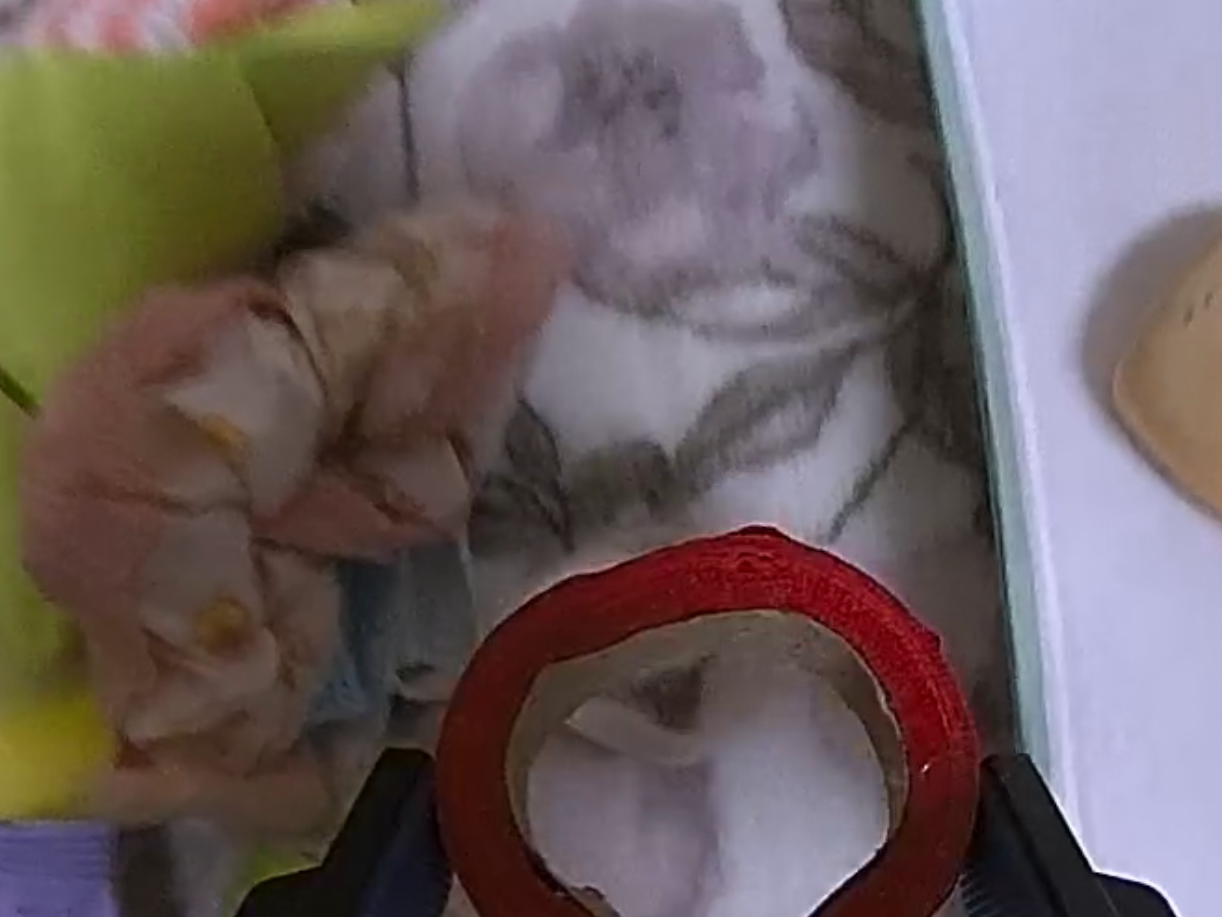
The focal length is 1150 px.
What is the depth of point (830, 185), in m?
0.188
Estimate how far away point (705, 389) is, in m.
0.185
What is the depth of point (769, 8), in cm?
20.2
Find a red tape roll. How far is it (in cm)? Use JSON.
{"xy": [583, 635], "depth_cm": 12.0}
